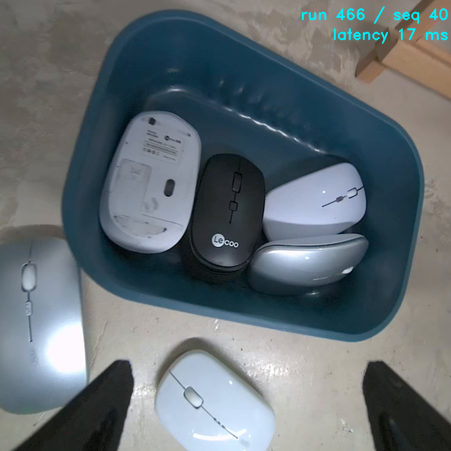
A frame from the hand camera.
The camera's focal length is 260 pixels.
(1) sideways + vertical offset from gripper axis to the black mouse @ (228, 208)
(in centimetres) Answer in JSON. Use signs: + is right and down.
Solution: {"right_cm": -1.8, "down_cm": -1.0}
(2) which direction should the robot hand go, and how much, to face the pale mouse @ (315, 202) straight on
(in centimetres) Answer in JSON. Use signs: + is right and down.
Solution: {"right_cm": 5.5, "down_cm": -0.4}
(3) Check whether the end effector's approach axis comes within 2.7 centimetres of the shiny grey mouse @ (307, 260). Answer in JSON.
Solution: {"value": false}
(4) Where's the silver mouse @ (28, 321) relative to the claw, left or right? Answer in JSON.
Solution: {"value": "left"}
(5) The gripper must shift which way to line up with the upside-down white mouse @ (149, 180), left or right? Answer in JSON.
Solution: {"value": "left"}
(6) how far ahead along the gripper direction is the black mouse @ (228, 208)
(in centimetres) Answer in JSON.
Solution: {"value_cm": 11.9}
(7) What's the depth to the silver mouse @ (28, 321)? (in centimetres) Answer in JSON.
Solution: {"value_cm": 16.0}
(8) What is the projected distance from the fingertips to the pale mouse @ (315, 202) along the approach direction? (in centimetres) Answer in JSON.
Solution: {"value_cm": 14.6}
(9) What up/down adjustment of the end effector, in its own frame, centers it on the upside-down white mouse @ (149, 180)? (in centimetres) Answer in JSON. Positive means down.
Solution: {"down_cm": -3.5}
